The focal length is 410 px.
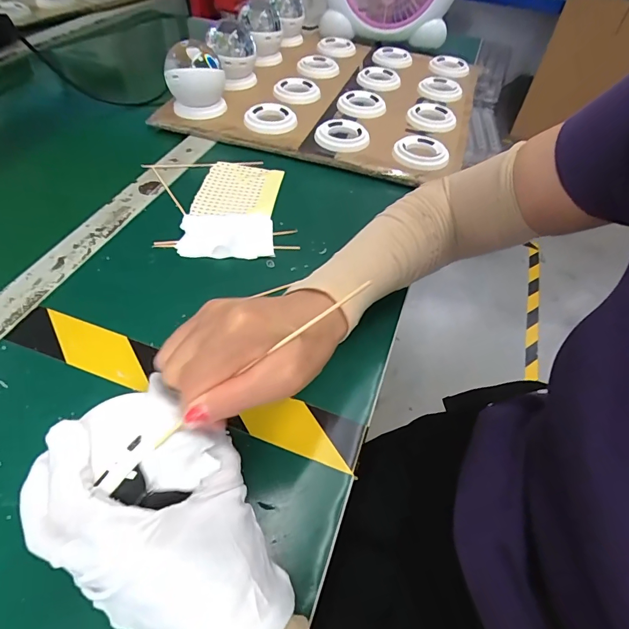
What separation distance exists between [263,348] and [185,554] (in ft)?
0.331

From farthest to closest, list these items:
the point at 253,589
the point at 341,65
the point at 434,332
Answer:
1. the point at 434,332
2. the point at 341,65
3. the point at 253,589

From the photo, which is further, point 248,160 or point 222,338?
point 248,160

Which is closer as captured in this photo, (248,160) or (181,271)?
(181,271)

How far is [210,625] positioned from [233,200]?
399 millimetres

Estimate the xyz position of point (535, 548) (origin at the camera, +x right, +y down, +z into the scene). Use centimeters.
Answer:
(16.8, 17.8, 30.8)

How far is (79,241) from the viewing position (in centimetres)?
41.0

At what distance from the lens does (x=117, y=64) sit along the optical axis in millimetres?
1217

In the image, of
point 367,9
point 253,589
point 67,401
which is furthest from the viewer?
point 367,9

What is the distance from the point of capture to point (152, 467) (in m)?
0.198

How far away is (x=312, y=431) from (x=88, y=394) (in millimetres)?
168

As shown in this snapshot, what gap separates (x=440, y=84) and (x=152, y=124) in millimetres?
472

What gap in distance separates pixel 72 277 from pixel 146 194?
0.142m

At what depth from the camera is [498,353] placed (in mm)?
1820

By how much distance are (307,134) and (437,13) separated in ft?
1.677

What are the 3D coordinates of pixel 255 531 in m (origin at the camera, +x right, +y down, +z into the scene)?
(-0.031, 0.114, 0.214)

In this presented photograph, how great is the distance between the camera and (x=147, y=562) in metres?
0.183

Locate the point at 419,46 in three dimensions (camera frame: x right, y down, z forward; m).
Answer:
(0.224, -0.572, 0.866)

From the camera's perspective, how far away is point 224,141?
55.7 cm

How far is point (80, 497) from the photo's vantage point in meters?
0.179

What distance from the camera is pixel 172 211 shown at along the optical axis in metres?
0.450

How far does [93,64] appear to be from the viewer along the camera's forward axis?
1.167 meters

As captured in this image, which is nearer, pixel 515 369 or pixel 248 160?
pixel 248 160
